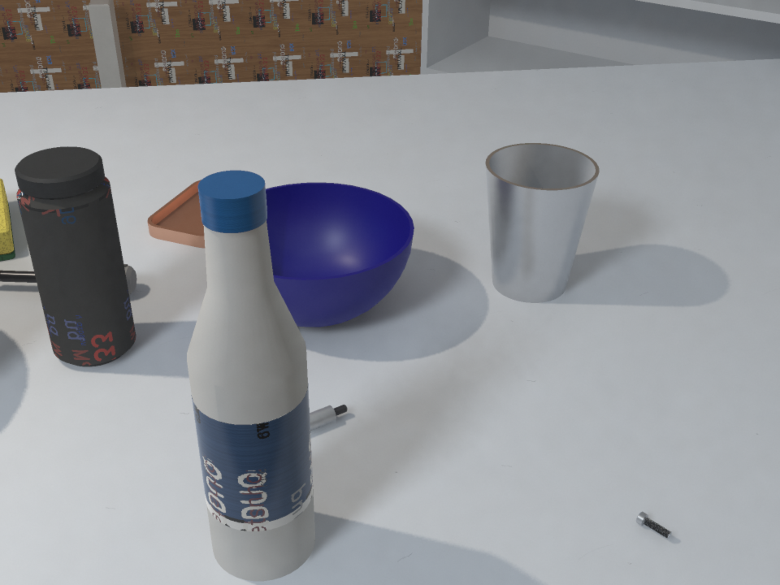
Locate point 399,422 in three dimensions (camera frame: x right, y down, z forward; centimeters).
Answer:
(0.6, 9.0, 62.2)

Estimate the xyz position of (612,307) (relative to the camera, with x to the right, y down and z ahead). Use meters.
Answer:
(0.183, 0.012, 0.747)

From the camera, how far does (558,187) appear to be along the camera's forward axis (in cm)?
76.2

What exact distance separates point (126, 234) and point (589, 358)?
439 mm

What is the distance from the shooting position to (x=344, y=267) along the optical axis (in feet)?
2.551

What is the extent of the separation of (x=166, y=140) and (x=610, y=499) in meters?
0.678

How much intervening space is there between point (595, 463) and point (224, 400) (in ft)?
0.884

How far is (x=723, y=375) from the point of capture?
671 mm

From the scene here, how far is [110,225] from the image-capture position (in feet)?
2.056

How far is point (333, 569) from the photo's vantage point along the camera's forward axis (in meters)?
0.515

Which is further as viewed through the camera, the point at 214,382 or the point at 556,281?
the point at 556,281

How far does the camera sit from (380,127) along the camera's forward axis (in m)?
1.065

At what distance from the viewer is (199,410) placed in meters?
0.454

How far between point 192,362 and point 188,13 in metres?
2.580

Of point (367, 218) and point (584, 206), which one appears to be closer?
point (584, 206)

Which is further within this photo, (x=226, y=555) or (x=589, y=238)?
(x=589, y=238)

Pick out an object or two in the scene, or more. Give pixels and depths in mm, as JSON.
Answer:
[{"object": "jar", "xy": [75, 254], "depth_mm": 614}, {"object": "bottle", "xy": [249, 392], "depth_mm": 435}]

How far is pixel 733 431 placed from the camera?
618 mm
